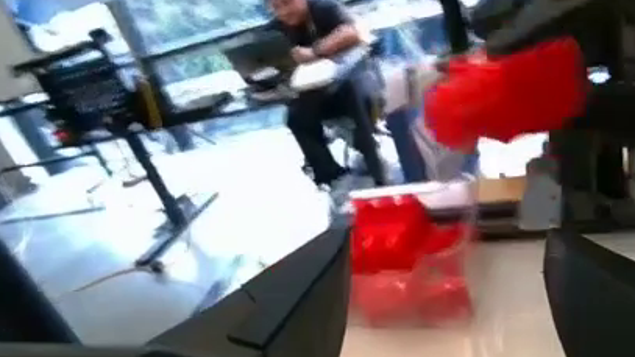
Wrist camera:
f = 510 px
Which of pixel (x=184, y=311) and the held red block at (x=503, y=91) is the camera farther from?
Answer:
pixel (x=184, y=311)
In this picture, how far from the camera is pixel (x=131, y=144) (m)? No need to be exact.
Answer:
3.02m
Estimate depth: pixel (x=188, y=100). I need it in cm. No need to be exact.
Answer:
240cm
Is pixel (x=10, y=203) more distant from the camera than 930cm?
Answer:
no
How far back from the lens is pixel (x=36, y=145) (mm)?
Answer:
4642mm
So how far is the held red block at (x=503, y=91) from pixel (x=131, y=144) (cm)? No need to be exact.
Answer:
306cm
